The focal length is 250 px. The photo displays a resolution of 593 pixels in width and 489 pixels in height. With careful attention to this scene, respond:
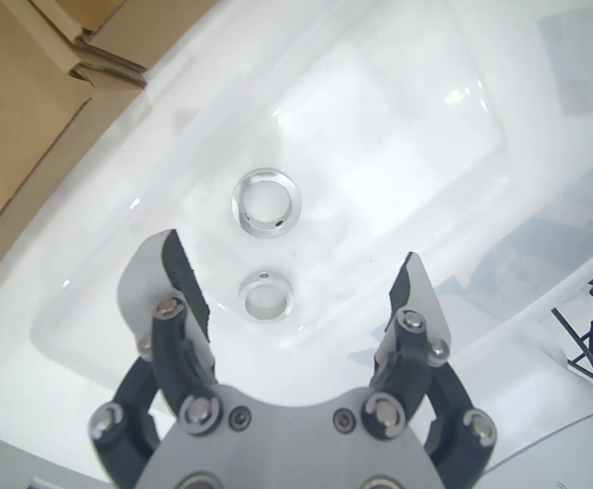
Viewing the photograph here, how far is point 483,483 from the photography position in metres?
0.20

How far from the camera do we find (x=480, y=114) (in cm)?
18.3

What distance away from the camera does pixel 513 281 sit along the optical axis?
0.817 ft

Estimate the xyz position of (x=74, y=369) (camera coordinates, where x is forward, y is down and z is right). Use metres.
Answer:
(0.238, 0.132, -0.233)

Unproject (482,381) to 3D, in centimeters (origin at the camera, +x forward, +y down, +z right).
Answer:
(24.8, 14.4, 19.6)

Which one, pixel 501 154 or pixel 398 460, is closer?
pixel 398 460

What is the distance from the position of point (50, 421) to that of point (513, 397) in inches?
20.86

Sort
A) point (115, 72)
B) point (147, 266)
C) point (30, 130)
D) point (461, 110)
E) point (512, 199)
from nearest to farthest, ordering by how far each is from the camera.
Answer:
point (147, 266), point (115, 72), point (30, 130), point (461, 110), point (512, 199)

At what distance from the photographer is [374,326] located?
0.842 feet

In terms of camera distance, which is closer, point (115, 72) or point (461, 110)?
point (115, 72)

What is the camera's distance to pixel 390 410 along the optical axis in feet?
0.19

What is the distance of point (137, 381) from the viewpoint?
0.07 meters

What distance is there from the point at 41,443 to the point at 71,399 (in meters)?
0.14

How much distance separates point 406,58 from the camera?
6.38 inches

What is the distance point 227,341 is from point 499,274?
283mm

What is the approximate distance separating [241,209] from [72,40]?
0.12 meters

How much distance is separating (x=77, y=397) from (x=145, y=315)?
312 millimetres

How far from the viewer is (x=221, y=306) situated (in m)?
0.23

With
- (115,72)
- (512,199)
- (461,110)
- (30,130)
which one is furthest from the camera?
(512,199)

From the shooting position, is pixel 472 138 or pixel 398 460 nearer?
pixel 398 460

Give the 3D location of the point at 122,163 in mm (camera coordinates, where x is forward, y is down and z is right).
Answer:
(163, -56, -120)

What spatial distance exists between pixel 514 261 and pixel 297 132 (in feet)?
0.81

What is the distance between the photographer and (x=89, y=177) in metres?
0.16
